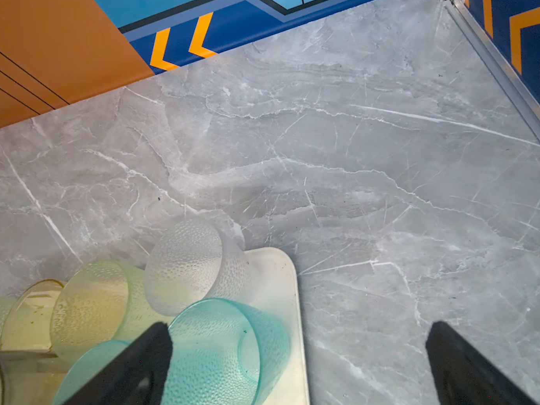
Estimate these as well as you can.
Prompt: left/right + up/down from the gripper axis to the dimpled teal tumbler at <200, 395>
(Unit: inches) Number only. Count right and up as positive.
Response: (-2.6, -4.3)

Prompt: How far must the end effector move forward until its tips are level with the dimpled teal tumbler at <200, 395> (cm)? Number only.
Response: 3.7

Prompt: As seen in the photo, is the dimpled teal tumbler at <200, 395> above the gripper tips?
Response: no

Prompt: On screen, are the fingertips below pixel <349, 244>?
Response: yes

